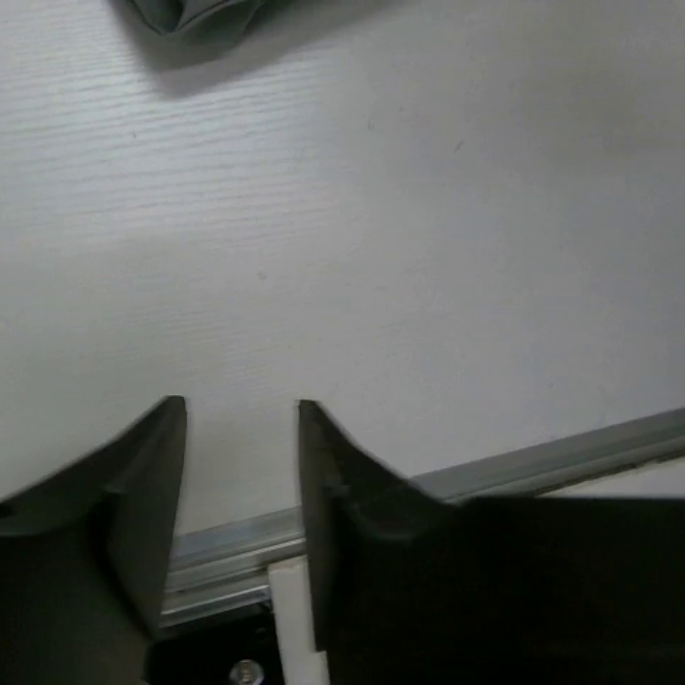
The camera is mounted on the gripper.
In order to align with the dark grey pleated fabric garment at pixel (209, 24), should the arm translate left or right?
left
What forward distance along the tool axis separates the fingertips from the dark grey pleated fabric garment, in centimeters?
21.1
